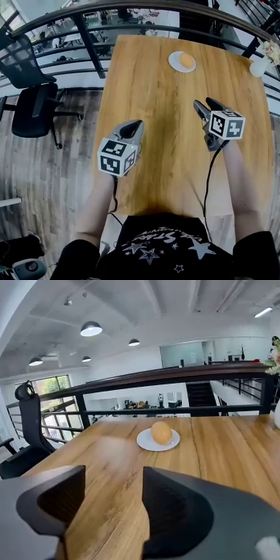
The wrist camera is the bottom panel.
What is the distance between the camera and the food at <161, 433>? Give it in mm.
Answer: It's about 412 millimeters away.
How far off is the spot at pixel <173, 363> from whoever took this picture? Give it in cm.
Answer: Its depth is about 584.0 centimeters.
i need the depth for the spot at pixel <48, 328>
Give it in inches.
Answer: I'd estimate 109.8 inches.
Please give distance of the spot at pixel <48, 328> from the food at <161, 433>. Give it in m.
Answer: Roughly 5.317 meters.
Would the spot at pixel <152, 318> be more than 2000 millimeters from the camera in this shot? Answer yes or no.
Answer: yes
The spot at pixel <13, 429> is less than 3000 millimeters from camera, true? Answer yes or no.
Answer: yes
